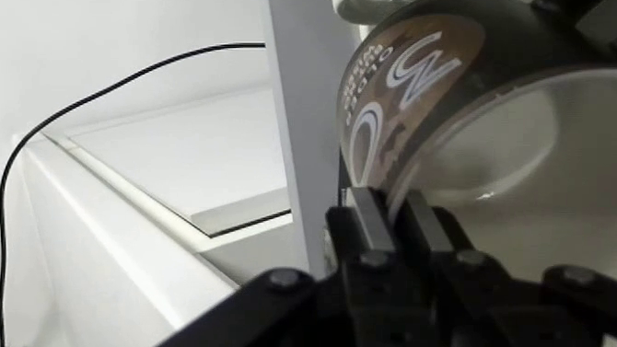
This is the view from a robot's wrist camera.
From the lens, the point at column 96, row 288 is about 496 mm away.
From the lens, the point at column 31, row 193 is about 886 mm away.
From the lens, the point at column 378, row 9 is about 280 mm away.
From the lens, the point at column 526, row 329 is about 101 mm away.
